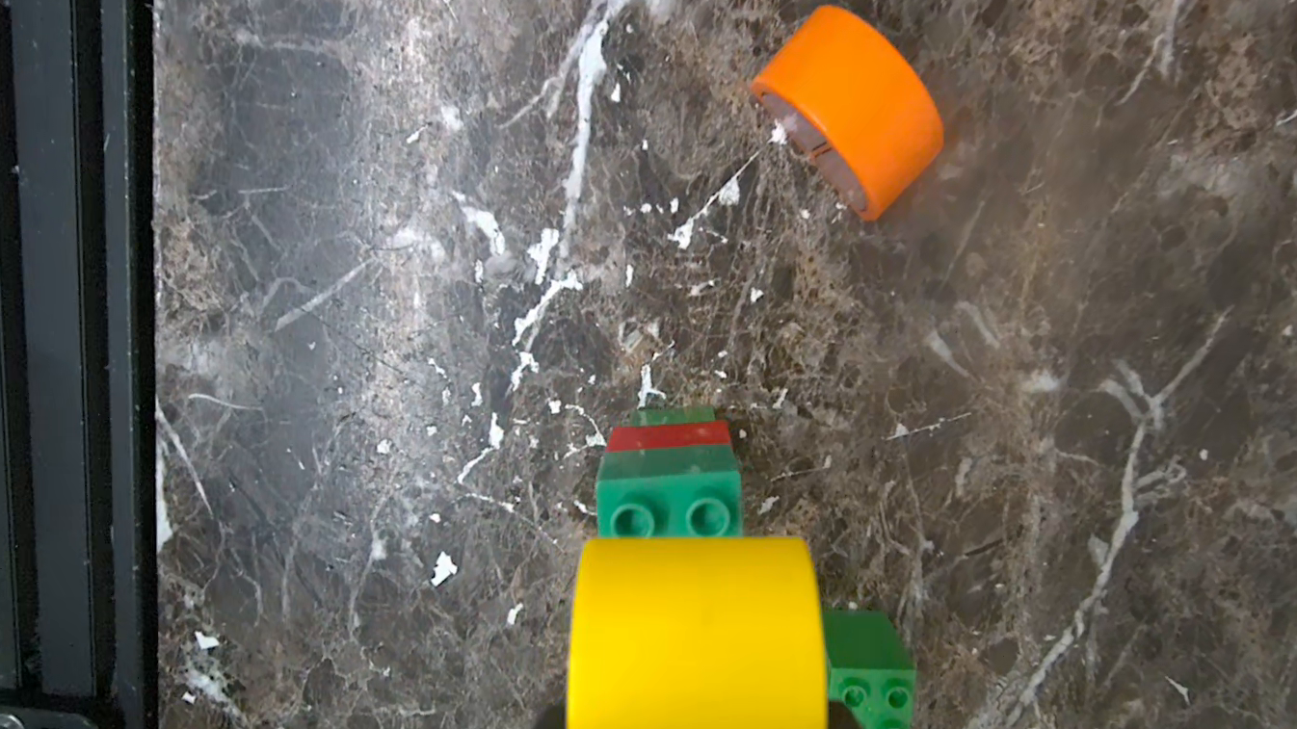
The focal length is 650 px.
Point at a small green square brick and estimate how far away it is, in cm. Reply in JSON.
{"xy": [662, 491], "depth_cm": 14.0}
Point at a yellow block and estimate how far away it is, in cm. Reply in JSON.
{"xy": [694, 624], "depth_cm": 8.3}
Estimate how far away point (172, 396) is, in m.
0.248
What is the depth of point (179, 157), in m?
0.232
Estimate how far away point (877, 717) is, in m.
0.239
